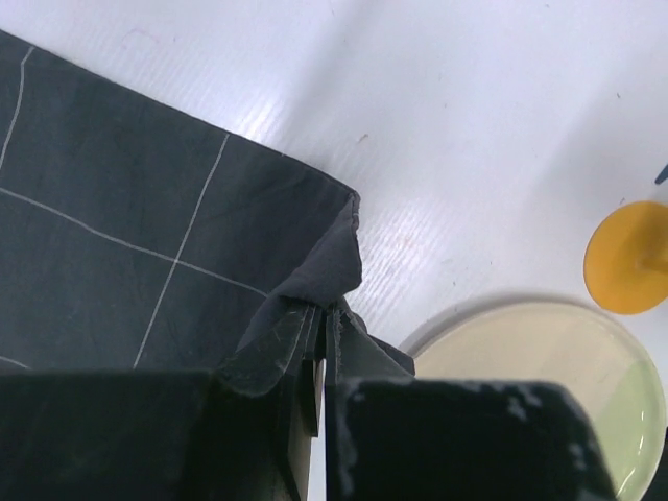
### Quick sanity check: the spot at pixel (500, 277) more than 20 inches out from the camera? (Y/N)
N

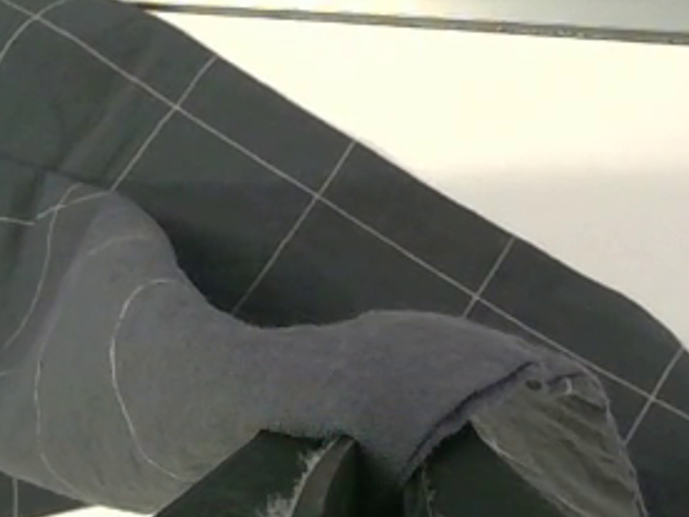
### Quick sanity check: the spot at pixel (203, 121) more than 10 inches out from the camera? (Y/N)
Y

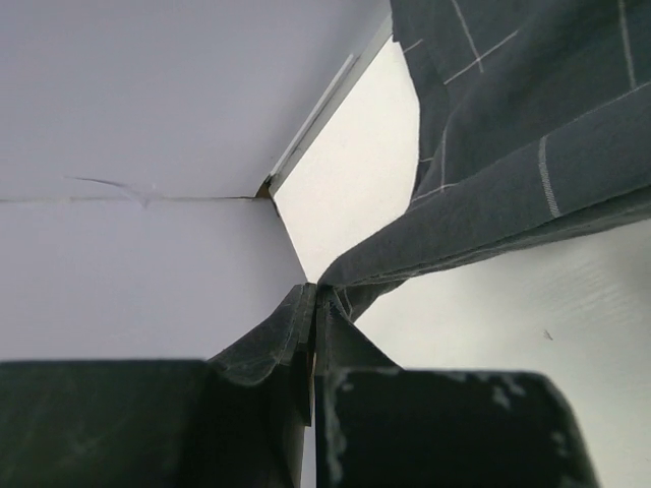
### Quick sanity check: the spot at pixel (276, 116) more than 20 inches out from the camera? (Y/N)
N

